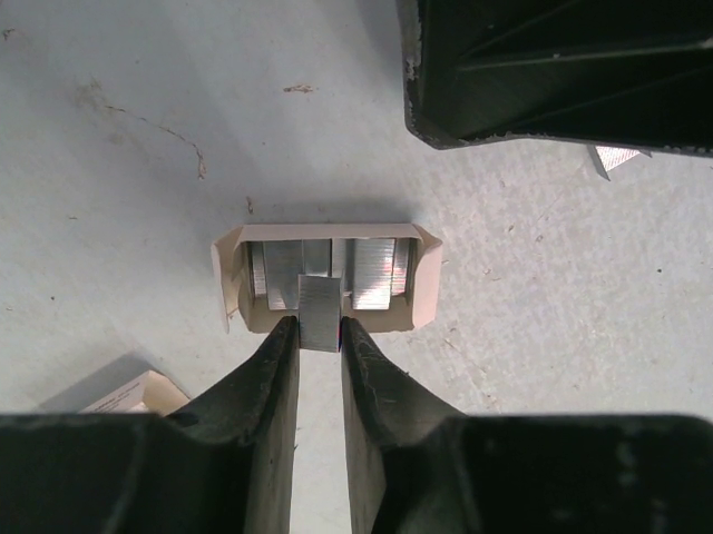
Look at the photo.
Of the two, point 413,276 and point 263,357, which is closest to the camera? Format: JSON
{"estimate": "point 263,357"}
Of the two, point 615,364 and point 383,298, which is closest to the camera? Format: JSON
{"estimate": "point 383,298"}
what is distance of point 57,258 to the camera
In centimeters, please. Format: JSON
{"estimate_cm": 14.9}
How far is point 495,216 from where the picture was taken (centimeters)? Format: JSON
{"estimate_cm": 15.3}
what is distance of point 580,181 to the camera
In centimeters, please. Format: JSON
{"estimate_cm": 15.0}
